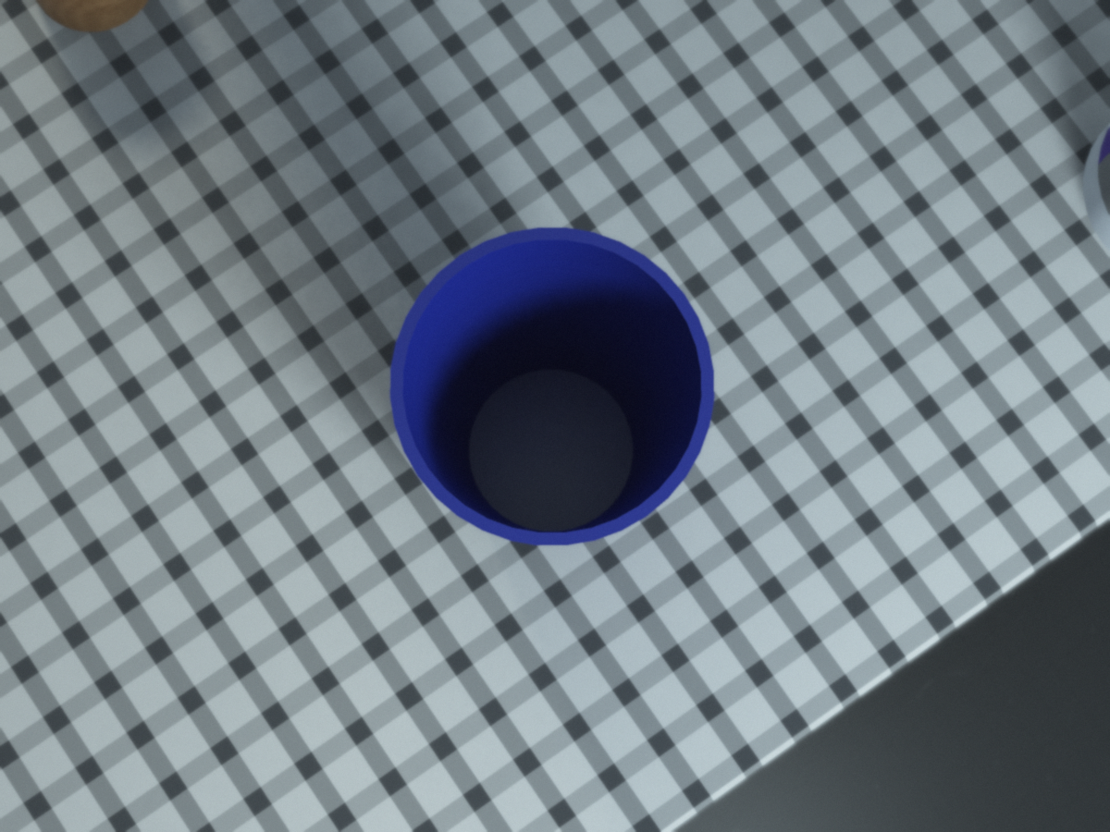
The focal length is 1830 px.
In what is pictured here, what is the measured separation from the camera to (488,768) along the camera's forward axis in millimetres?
508

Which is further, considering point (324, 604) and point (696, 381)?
point (324, 604)

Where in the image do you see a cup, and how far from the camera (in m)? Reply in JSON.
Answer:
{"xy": [551, 386], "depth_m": 0.523}

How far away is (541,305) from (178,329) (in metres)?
0.120

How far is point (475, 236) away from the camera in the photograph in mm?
535

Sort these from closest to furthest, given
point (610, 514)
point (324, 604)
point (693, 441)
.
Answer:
point (693, 441) < point (610, 514) < point (324, 604)

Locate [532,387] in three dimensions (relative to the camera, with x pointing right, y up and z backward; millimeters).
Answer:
(-6, 8, -523)

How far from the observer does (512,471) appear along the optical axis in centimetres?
51.9

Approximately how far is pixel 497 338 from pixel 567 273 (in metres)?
0.043

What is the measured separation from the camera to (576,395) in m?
0.523

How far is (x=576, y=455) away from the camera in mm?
520

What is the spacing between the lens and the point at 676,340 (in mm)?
439

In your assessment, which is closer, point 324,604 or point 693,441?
point 693,441

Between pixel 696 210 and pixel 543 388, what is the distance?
70 millimetres

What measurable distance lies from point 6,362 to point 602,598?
7.27 inches

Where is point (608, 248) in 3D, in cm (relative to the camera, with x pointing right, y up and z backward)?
(1.2, 3.9, -42.8)

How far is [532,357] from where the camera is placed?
51.1 centimetres

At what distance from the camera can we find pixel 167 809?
1.660ft
